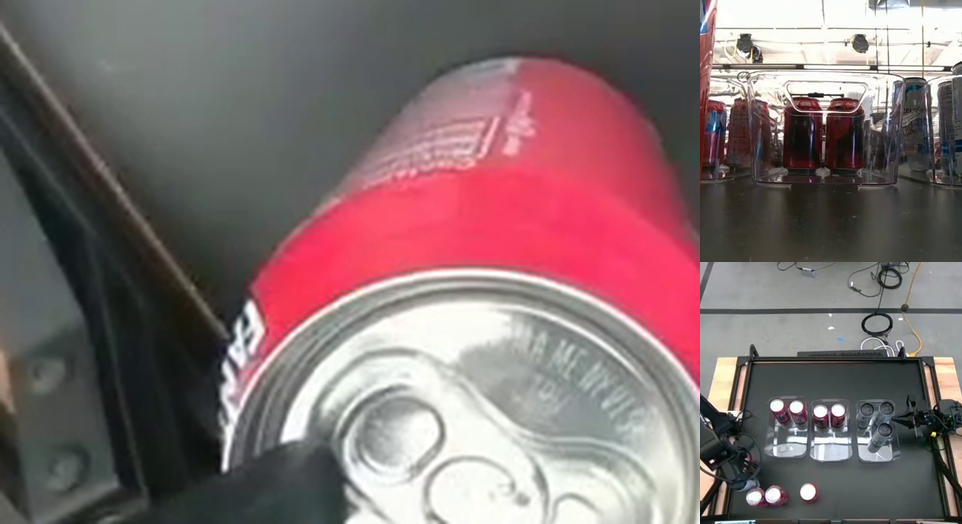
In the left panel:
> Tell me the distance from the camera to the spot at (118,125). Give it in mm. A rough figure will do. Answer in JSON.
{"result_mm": 228}
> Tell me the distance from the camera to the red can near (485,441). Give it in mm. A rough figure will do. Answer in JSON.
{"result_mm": 100}
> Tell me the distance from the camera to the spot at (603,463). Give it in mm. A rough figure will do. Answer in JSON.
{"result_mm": 98}
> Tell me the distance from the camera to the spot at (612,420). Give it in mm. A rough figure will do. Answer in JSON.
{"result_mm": 97}
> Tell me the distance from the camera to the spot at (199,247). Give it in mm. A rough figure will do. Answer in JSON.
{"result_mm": 234}
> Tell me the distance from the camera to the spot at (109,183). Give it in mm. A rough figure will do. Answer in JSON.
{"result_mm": 230}
